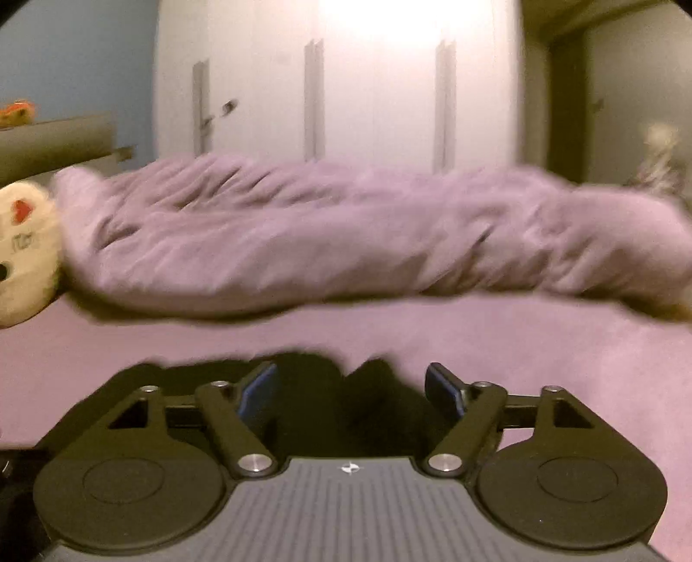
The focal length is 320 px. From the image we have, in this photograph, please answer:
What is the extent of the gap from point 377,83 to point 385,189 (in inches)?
54.99

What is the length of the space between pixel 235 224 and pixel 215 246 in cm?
5.1

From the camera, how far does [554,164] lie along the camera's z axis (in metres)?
2.95

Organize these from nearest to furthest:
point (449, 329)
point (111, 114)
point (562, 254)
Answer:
1. point (449, 329)
2. point (562, 254)
3. point (111, 114)

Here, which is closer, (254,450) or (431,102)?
(254,450)

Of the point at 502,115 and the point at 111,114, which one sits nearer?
the point at 111,114

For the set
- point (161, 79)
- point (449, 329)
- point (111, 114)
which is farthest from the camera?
point (161, 79)

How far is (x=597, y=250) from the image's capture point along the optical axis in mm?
382

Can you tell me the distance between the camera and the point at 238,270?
41.3cm

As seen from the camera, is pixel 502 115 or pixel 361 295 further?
pixel 502 115

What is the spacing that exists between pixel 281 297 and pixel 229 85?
6.713 feet

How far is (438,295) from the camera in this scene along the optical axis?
18.35 inches

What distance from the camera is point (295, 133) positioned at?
6.144 feet

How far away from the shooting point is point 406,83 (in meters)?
1.66

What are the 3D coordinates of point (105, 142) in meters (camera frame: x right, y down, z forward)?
(-1.295, -0.790, 1.207)

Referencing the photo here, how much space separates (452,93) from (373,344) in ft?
6.29

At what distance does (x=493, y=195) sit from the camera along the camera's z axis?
1.582 feet

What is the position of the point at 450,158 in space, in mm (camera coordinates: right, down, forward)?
(633, -833, 1837)

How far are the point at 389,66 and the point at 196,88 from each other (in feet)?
4.37

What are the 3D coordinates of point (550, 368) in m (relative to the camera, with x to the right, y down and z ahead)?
(0.220, 0.085, 0.297)

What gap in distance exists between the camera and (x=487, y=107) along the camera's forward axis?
1.66 metres

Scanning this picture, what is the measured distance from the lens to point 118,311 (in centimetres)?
43.7

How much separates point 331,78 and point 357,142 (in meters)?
0.46
